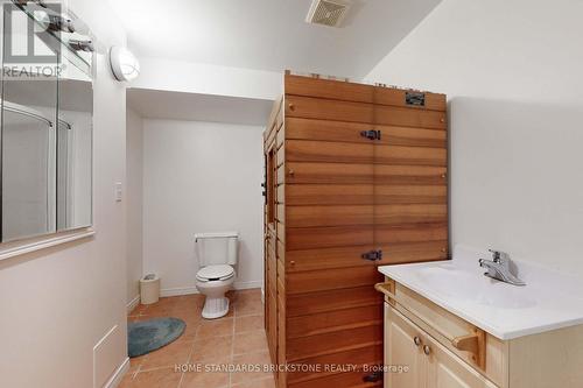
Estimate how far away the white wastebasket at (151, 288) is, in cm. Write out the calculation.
Edges: (149, 273), (149, 304)
True size ≈ 36.1 cm
Apparent size = 304 - 273 = 31 px
Focal length ≈ 240 px
Distance = focal length × true size / apparent size = 240 × 36.1 / 31 = 279.5 cm
